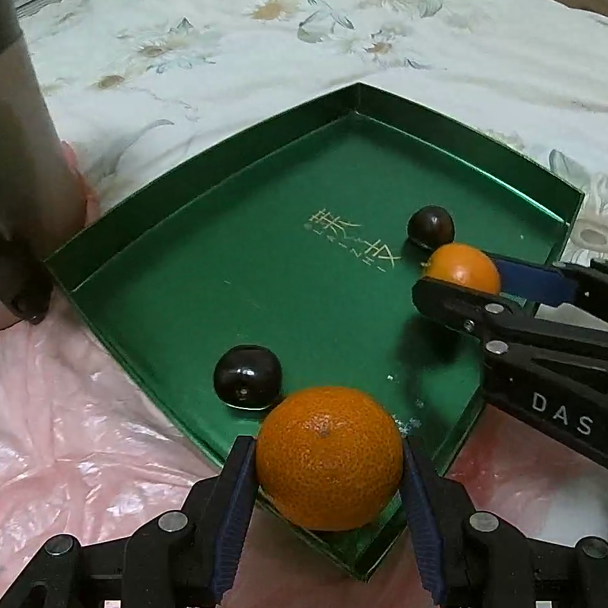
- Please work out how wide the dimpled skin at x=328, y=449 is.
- Approximately 4.1 cm
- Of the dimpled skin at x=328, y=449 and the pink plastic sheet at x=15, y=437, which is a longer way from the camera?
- The pink plastic sheet
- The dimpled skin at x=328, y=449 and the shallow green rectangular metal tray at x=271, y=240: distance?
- Approximately 15.7 cm
